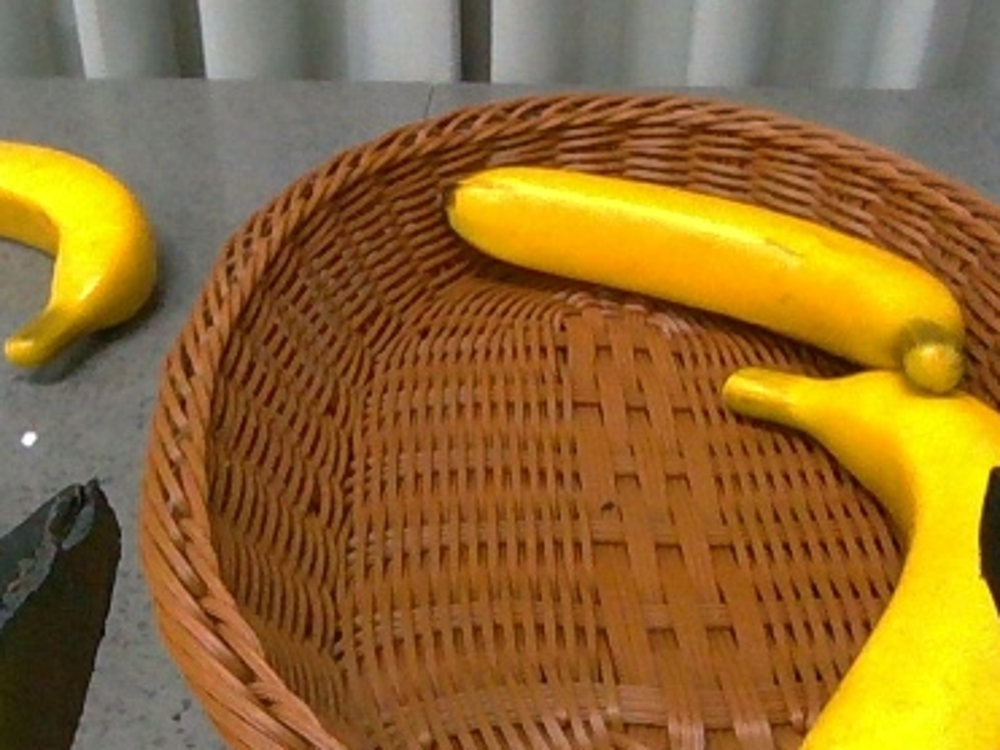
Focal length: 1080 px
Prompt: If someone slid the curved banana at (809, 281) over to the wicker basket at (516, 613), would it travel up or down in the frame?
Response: down

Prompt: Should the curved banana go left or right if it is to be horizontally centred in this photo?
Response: left

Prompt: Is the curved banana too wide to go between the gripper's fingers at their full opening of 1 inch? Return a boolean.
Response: true

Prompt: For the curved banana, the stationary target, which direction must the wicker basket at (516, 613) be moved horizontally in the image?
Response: right

